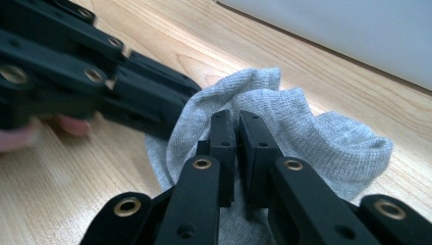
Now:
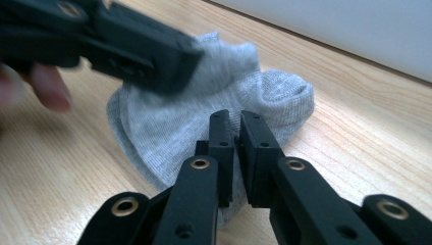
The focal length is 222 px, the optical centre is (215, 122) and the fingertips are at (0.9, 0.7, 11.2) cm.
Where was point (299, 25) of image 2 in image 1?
[333, 41]
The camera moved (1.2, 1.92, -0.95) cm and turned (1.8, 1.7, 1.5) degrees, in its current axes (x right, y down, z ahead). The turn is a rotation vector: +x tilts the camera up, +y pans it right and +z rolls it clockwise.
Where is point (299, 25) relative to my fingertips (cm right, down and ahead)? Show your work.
Match in image 1: (333, 41)
Lens distortion: small
Without the rotation = (333, 41) rotated by (-1.8, -1.7, -1.5) degrees = (321, 47)
Parallax in x = 321 − 299 = 22 px
Pixels from centre = 321 − 215 = 106 px
Depth = (focal length × move right − pixels from centre × move ahead) ÷ parallax = (222 × 1.2 − 106 × (-0.95)) ÷ 22 = (266.4 − (-100.7)) ÷ 22 = 367.1 ÷ 22 = 16.7 cm
Right of the camera = (x − centre x) × depth ÷ focal length = (299 − 215) × 16.7 ÷ 222 = 6.3 cm
Down from the camera = (y − centre y) × depth ÷ focal length = (25 − 122) × 16.7 ÷ 222 = -7.3 cm
Offset = (right, down, depth) − fingertips = (6.3, -7.3, 16.7) − (0.9, 0.7, 11.2) = (5.4, -8.0, 5.5) cm
Between the fingers? no
